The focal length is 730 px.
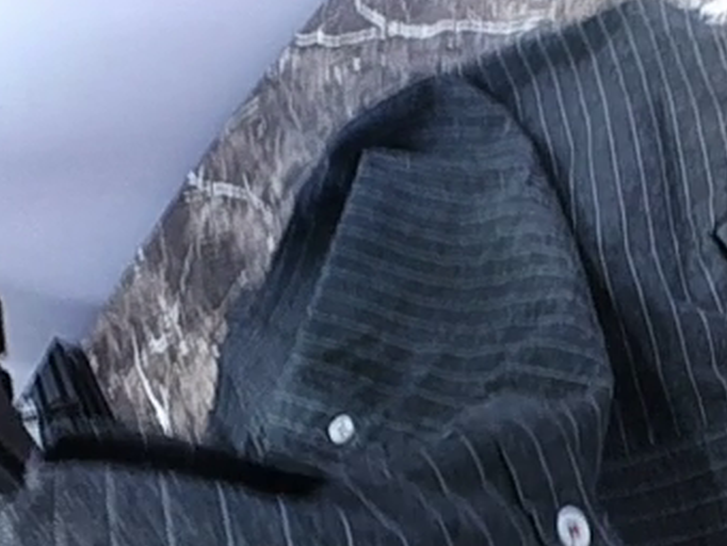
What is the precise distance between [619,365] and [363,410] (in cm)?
11.6

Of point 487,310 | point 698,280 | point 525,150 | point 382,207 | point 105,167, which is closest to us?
point 698,280

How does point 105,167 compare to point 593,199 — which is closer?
point 593,199

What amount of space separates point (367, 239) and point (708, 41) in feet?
0.668

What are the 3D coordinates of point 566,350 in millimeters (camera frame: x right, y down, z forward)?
(71, 27, 250)

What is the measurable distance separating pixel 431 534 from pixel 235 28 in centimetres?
59.8

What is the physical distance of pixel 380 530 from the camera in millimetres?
153

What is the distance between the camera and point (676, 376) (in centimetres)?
25.8

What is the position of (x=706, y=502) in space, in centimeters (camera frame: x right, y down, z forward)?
(12.3, 8.2, 23.4)

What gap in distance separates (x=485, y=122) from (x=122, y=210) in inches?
16.37

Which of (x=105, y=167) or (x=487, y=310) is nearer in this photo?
(x=487, y=310)

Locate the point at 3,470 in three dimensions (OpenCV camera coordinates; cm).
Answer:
(-9.8, 4.9, 17.5)

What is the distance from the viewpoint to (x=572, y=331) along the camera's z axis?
0.254m

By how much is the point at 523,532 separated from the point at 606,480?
0.349ft

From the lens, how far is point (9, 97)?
0.586 metres

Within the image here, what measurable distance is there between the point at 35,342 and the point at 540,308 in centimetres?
56.7

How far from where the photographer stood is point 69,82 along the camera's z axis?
1.996ft

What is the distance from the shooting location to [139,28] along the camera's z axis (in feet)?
2.039

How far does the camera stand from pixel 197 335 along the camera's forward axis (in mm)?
539

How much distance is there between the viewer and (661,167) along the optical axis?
31.9 centimetres

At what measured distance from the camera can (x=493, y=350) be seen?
11.39 inches

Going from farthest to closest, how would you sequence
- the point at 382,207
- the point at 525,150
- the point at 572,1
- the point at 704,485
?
1. the point at 572,1
2. the point at 382,207
3. the point at 525,150
4. the point at 704,485

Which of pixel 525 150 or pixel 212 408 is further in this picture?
pixel 212 408
